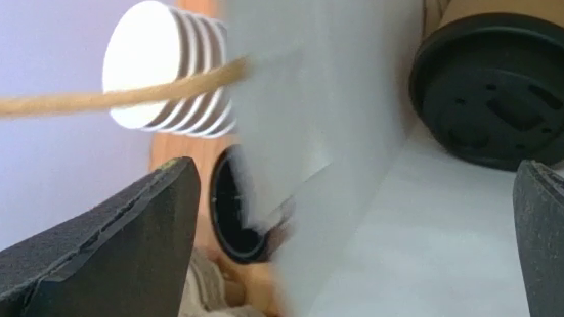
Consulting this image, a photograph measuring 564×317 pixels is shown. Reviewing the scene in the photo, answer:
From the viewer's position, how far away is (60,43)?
66.1cm

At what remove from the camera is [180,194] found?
0.140 metres

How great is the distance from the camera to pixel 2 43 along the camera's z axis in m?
0.628

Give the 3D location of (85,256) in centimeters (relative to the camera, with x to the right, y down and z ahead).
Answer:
(-2.7, 1.3, 9.6)

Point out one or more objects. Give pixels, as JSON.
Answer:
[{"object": "takeout coffee", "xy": [507, 39]}]

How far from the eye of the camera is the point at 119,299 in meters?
0.108

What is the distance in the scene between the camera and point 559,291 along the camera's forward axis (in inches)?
4.53

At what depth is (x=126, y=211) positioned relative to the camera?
116 mm

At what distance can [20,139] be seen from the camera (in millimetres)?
652

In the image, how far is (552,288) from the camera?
119 millimetres
